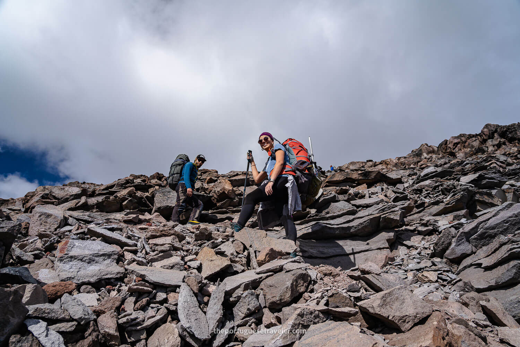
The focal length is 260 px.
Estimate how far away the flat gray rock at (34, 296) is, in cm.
340.6
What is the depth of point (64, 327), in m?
3.17
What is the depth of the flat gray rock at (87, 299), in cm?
385.4
